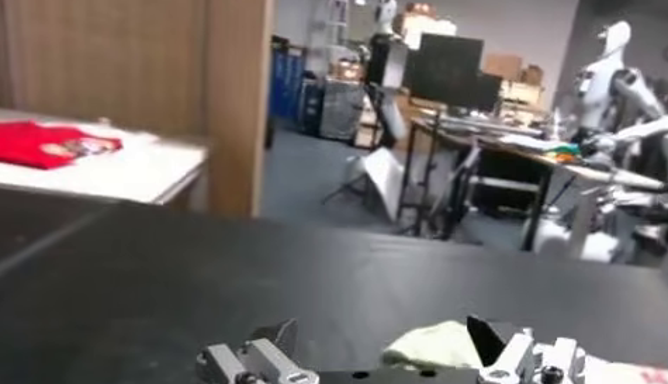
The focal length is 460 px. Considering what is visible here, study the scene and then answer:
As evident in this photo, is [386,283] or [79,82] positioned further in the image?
[79,82]

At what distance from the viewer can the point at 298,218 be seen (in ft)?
10.285

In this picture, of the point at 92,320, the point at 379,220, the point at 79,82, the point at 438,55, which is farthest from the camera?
the point at 379,220

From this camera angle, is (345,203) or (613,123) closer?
(613,123)

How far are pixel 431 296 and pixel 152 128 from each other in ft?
3.831

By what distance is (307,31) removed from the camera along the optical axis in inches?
278.14

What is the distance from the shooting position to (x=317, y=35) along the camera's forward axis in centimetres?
705.4

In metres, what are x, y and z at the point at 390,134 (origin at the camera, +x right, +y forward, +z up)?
(0.487, 3.969, 0.489)

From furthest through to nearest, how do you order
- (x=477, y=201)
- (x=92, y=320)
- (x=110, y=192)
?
(x=477, y=201) > (x=110, y=192) > (x=92, y=320)

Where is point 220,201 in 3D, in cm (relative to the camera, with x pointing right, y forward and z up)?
(-30.1, 125.5, -2.8)

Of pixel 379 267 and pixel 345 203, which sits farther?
pixel 345 203

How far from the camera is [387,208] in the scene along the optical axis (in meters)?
3.333

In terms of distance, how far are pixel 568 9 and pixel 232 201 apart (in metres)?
7.056

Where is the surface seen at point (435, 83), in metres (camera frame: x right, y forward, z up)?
(0.506, 2.298, 0.535)

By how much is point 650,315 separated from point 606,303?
0.051 meters

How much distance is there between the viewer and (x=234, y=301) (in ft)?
1.477

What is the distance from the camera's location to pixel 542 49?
6796mm

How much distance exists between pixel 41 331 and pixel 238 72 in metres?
0.876

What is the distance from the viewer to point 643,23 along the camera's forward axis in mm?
6233

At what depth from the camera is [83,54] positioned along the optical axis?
1339 mm

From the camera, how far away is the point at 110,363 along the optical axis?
0.342 metres

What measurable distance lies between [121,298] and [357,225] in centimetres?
276.4

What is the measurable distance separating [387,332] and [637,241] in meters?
3.404
